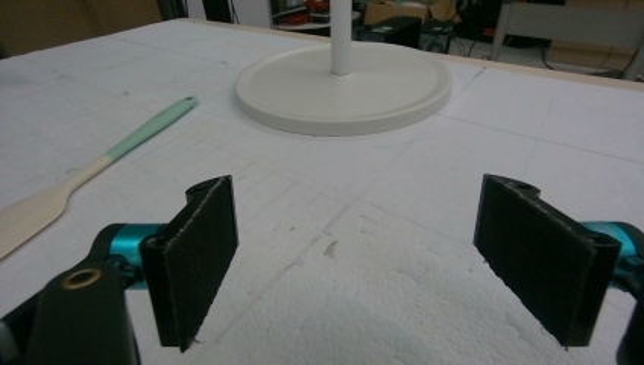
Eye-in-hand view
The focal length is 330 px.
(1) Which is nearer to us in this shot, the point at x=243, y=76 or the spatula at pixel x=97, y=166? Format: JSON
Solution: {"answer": "spatula at pixel x=97, y=166"}
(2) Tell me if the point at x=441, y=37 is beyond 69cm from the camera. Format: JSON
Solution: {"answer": true}
